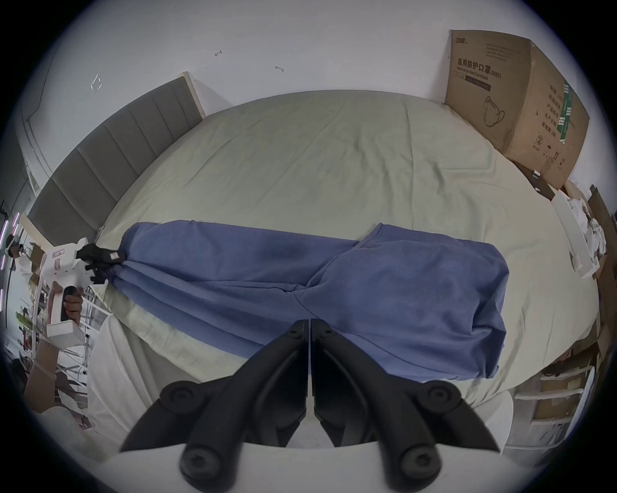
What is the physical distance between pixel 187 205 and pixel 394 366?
0.425 meters

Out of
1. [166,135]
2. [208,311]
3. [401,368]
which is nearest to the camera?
[401,368]

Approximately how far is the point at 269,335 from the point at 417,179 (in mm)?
324

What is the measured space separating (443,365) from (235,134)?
0.713 m

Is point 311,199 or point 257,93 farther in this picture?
point 257,93

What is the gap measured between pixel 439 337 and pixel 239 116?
935 millimetres

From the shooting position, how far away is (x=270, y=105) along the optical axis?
0.659 metres

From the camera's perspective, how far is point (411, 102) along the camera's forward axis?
560 millimetres

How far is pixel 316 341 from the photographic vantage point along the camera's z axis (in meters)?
0.080

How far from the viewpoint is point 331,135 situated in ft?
1.242

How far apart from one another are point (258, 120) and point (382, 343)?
713 millimetres

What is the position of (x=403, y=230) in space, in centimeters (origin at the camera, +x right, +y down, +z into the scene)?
(12.0, -2.1, 21.1)

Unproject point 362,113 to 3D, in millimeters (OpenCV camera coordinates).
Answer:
(171, -419, 458)

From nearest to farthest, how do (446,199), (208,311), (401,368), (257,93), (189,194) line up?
(401,368)
(208,311)
(446,199)
(189,194)
(257,93)

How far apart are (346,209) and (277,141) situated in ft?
0.937

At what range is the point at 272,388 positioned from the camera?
0.173 ft

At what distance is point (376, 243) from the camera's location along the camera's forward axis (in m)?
0.201

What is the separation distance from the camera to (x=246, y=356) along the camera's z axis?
0.539 feet

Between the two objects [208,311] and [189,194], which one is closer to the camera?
[208,311]

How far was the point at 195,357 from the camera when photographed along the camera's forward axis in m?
0.164

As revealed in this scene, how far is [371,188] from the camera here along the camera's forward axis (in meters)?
0.265

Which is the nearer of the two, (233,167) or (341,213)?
(341,213)

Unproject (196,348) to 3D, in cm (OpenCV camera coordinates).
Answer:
(-13.5, 12.2, 17.1)
